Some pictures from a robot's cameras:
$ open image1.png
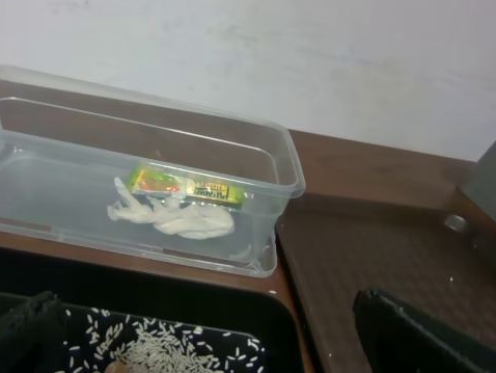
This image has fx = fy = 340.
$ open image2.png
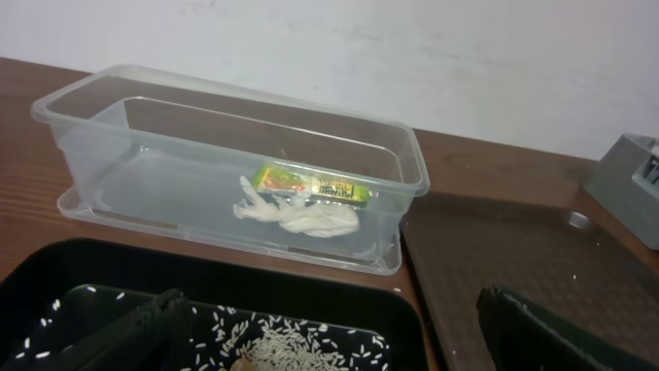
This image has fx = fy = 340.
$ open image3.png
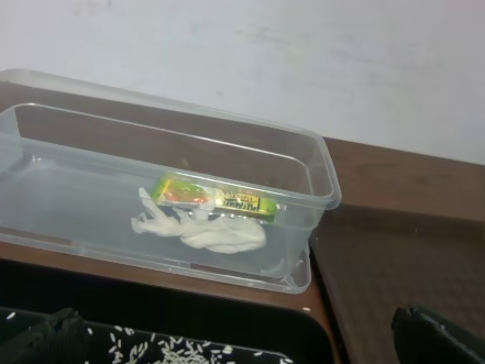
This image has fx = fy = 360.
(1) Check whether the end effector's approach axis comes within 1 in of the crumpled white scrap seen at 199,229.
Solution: No
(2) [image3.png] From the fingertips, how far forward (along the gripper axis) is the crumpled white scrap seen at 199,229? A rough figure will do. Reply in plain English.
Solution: Measured along the approach axis, the fingertips are short of the crumpled white scrap seen at 199,229 by 7 in.
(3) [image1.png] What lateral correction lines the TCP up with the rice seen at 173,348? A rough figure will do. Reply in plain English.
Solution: I need to move sideways to line up with the rice seen at 173,348, and the move is 1 in left.
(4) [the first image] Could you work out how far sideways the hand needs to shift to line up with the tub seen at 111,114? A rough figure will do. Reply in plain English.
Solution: The left/right gap between the gripper fingers and the tub seen at 111,114 measures 4 in left.
